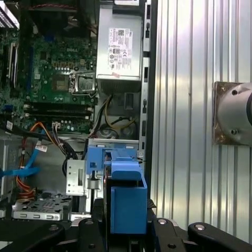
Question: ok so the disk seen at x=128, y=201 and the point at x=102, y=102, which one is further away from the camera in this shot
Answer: The point at x=102, y=102

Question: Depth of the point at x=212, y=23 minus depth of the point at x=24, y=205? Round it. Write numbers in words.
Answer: Twenty-one centimetres

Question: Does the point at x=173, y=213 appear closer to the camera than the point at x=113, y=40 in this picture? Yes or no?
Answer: No

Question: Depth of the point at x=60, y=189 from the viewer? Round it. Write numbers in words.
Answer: Fifty centimetres

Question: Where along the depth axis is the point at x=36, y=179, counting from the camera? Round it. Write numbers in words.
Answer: Forty-nine centimetres

